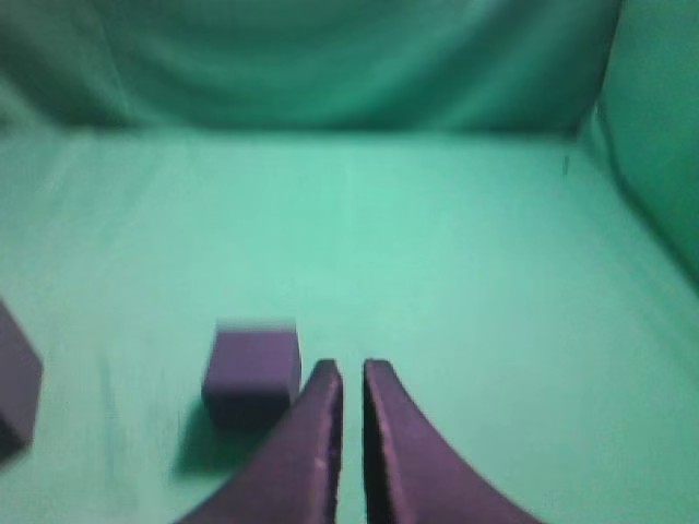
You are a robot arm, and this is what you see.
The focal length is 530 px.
1. What's the as-the-crow-flies distance from the spot at pixel (617, 463) to the cube block located at (252, 377)?
9.4 inches
2. Give me the depth of the cube block located at (252, 377).
13.2 inches
3. Which lies at the greater depth: the spot at pixel (292, 32) or the spot at pixel (387, 493)?
The spot at pixel (292, 32)
4. As seen in the photo, which lies farther from the camera: the spot at pixel (498, 296) or the spot at pixel (135, 435)?
The spot at pixel (498, 296)
